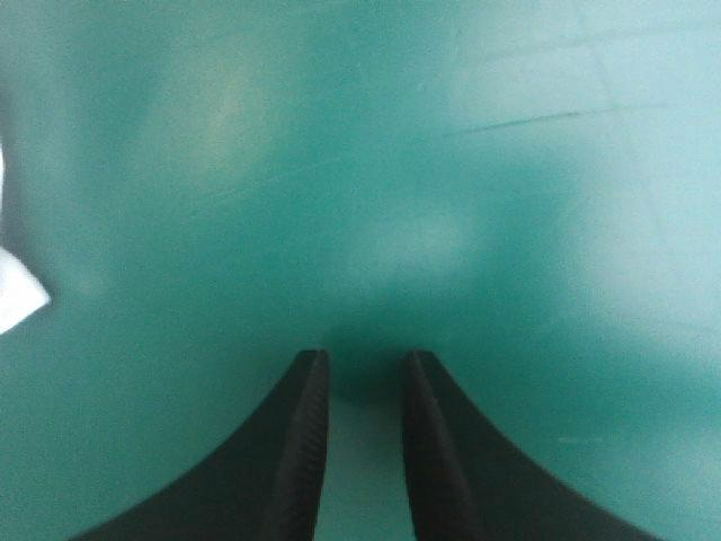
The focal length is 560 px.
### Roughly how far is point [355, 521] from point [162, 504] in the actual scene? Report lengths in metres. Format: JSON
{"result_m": 0.072}

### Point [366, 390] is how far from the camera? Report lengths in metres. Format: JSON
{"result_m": 0.121}

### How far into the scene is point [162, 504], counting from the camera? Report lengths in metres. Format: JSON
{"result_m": 0.066}

